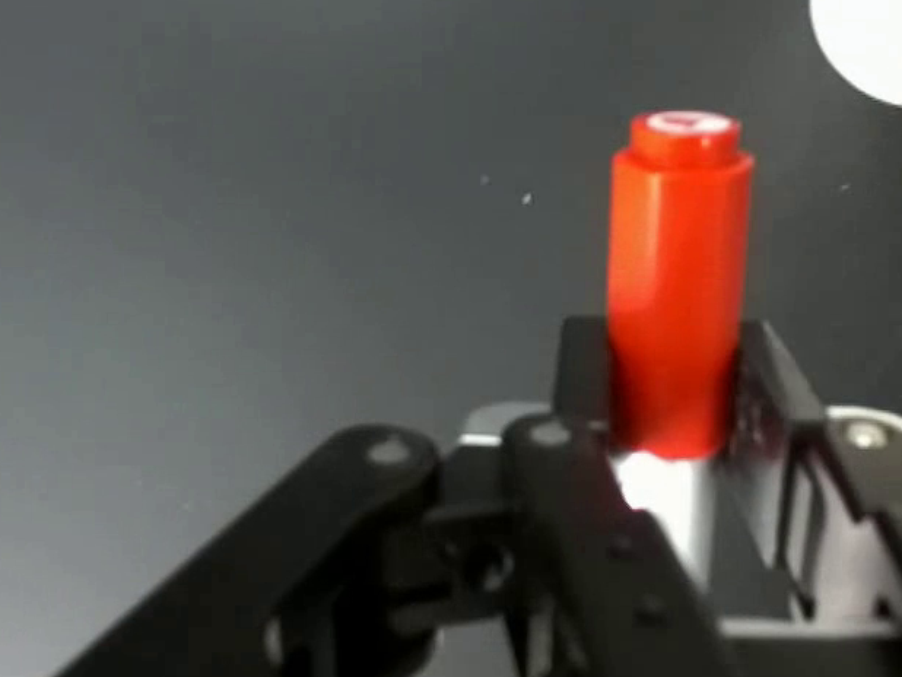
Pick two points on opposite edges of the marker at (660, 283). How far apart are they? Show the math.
Physical span ≈ 2.0 cm
Endpoints: (607, 282), (743, 287)
Span in the image = √((743 − 607)² + (287 − 282)²) = 136 px
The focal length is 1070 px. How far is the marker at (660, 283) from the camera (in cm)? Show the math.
Distance from the camera = focal length × physical span / span in the image = 1070 × 2.0 / 136 = 15.7 cm
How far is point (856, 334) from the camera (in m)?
0.283
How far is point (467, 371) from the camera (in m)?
0.291
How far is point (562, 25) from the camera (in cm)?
30.1
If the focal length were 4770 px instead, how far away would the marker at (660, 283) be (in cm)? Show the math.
Distance from the camera = focal length × physical span / span in the image = 4770 × 2.0 / 136 = 70.1 cm
